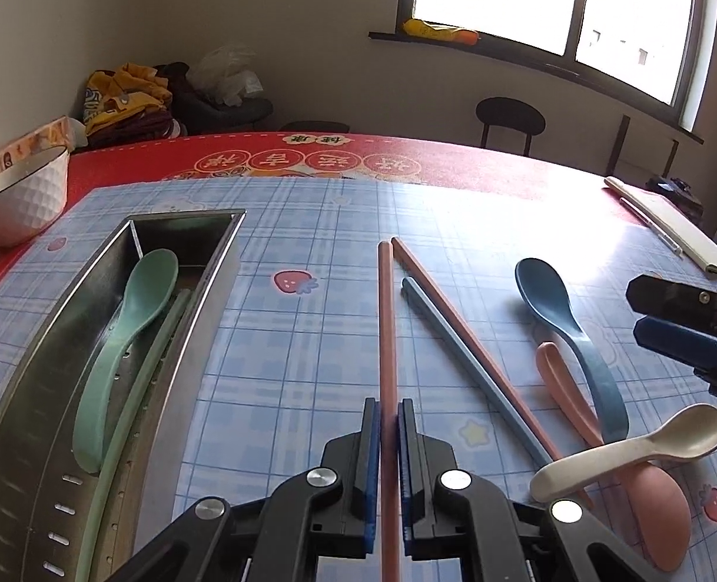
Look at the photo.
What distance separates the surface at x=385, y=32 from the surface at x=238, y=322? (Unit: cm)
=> I get 117.8 cm.
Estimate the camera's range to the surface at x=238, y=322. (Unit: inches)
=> Its depth is about 8.1 in.
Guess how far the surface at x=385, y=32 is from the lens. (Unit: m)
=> I'd say 0.976 m.
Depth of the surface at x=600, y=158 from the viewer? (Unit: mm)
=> Approximately 1173 mm.
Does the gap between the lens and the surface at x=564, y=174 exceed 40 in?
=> No
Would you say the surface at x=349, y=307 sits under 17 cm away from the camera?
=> No
